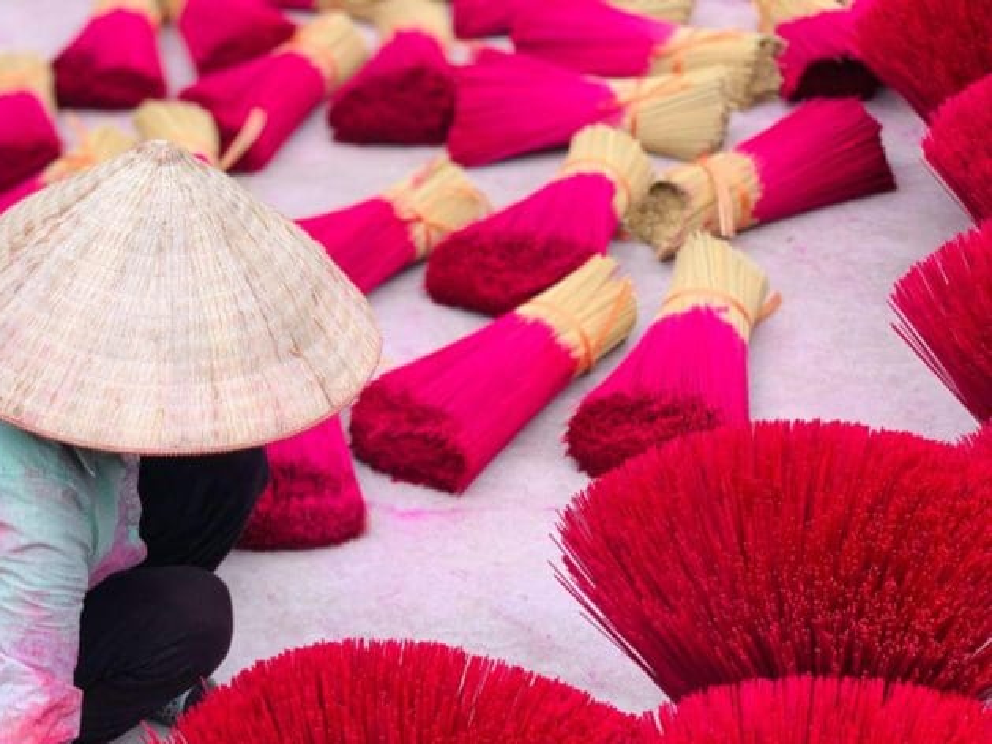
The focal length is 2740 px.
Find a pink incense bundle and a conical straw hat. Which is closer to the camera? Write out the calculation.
Pink incense bundle: pixel (491, 382), depth ≈ 289.5 cm
Conical straw hat: pixel (145, 314), depth ≈ 215.2 cm
Compare the depths: 215.2 < 289.5
Answer: conical straw hat
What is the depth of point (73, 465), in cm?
223.0
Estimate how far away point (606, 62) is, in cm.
367.5
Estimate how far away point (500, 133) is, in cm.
351.8
